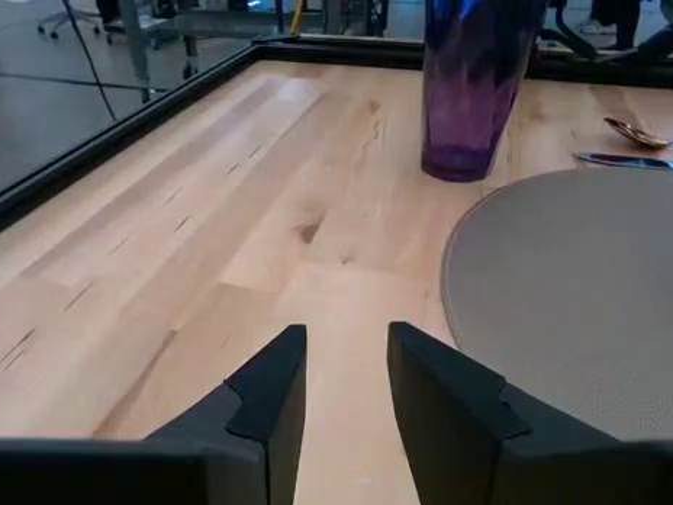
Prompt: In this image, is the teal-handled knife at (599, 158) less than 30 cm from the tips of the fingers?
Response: No

